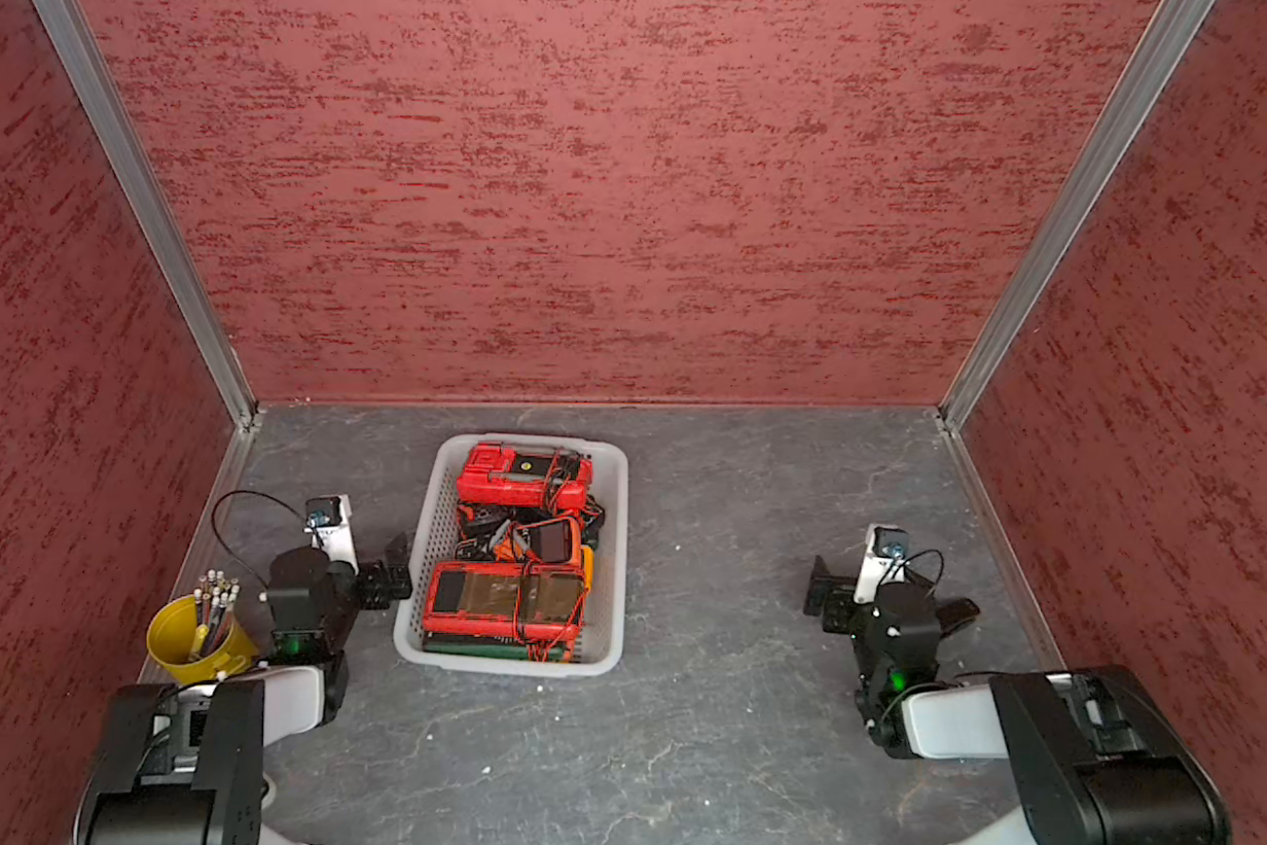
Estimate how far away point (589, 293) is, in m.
1.10
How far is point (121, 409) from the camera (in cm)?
93.6
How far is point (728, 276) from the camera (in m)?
1.08
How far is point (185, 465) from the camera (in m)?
1.10
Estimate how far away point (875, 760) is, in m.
0.88
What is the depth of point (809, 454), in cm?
116.7
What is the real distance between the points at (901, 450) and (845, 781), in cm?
55.2
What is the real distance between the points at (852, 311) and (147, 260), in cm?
100.8
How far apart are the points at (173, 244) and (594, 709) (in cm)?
83.1
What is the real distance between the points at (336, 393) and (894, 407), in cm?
93.7
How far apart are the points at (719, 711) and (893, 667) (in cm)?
24.4
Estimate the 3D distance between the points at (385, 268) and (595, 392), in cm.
39.1
